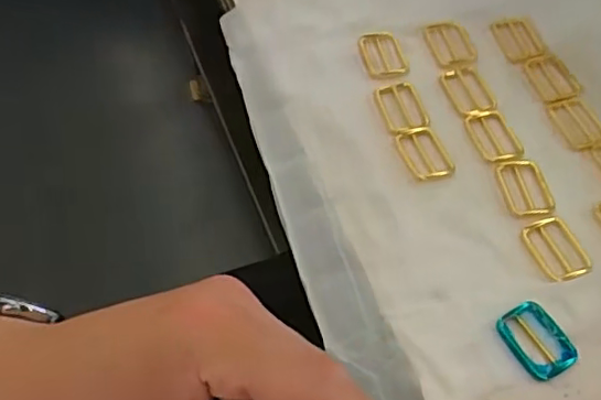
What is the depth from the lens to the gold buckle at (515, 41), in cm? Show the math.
Edges: (507, 19), (530, 60)
Physical size across the line of sight: about 3.6 cm
Apparent size = sqrt((530 - 507)^2 + (60 - 19)^2) = 47 px
Focal length: about 650 px
Depth = focal length * physical size / apparent size = 650 * 3.6 / 47 = 49.8 cm
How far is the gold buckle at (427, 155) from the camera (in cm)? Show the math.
Edges: (410, 131), (438, 180)
Physical size across the line of sight: about 3.9 cm
Apparent size = sqrt((438 - 410)^2 + (180 - 131)^2) = 56 px
Depth = focal length * physical size / apparent size = 650 * 3.9 / 56 = 45.3 cm
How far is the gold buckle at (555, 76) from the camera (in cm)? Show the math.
Edges: (534, 57), (563, 100)
Physical size across the line of sight: about 3.8 cm
Apparent size = sqrt((563 - 534)^2 + (100 - 57)^2) = 52 px
Depth = focal length * physical size / apparent size = 650 * 3.8 / 52 = 47.5 cm
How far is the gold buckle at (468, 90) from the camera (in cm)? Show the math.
Edges: (453, 70), (480, 114)
Physical size across the line of sight: about 3.7 cm
Apparent size = sqrt((480 - 453)^2 + (114 - 70)^2) = 52 px
Depth = focal length * physical size / apparent size = 650 * 3.7 / 52 = 46.2 cm
